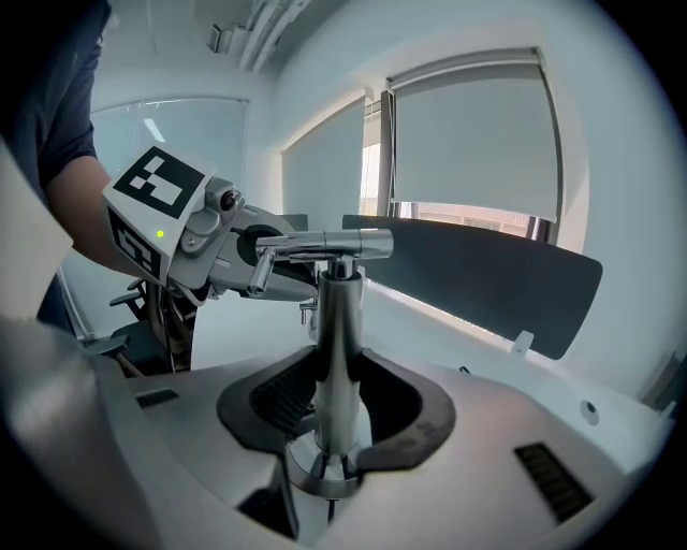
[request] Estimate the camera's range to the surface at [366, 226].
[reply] 585 millimetres
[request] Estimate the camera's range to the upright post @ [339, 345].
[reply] 83 millimetres
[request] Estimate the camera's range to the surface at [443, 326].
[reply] 390 millimetres
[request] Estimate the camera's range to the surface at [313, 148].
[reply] 1054 millimetres
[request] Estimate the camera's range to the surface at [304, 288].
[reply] 149 millimetres
